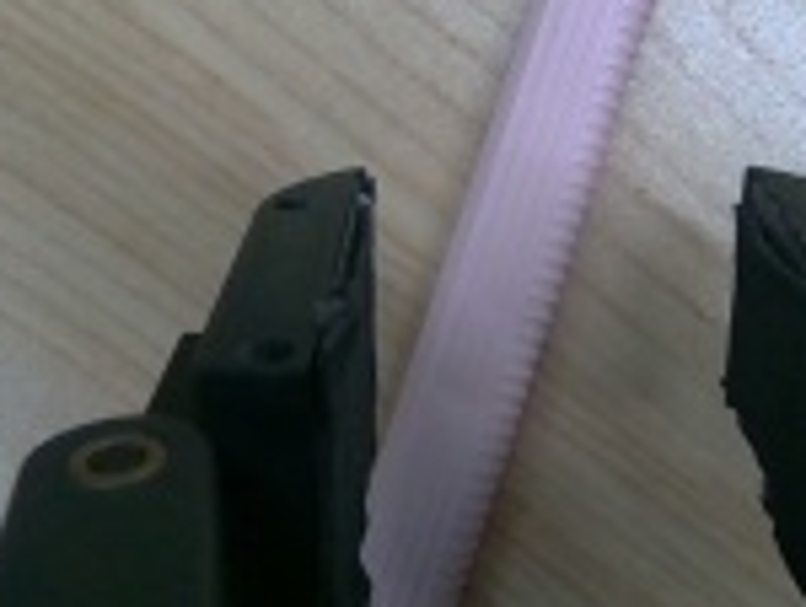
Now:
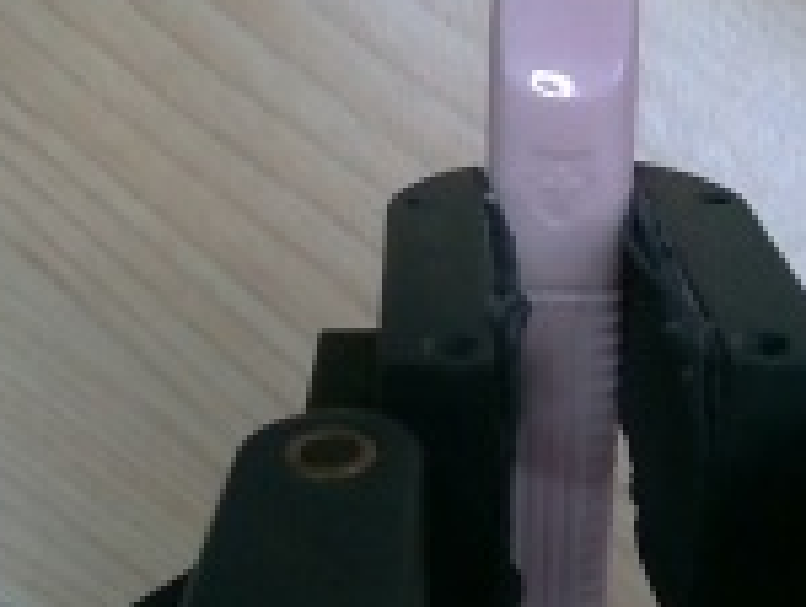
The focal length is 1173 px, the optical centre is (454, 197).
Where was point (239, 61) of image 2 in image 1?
out of view
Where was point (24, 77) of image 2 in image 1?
out of view
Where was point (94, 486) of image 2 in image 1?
out of view
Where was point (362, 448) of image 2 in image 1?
on the gripper
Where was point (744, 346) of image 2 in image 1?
on the gripper
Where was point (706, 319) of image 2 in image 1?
on the gripper
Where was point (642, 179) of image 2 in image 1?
on the gripper
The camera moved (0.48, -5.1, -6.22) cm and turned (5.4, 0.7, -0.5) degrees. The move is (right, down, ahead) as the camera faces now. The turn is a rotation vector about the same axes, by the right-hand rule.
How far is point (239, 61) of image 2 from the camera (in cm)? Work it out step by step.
Same point in image 1: out of view, so can't triangulate
Estimated depth ≈ 20.4 cm
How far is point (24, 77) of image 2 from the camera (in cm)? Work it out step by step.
Same point in image 1: out of view, so can't triangulate
Estimated depth ≈ 20.7 cm
